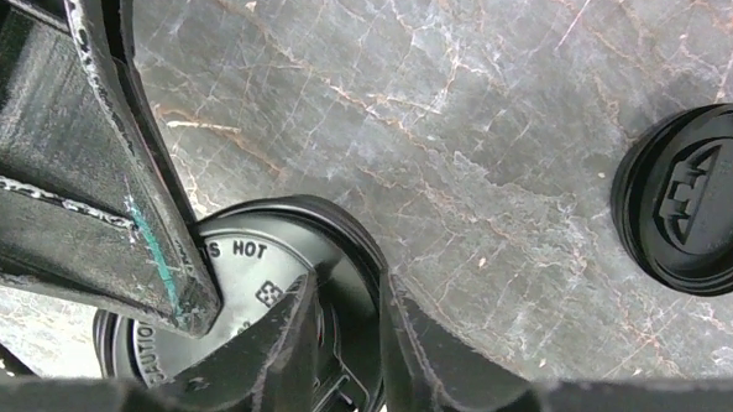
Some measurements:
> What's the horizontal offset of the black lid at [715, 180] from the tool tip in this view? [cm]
Right by 17.5 centimeters.
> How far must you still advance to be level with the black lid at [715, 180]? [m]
0.096 meters.
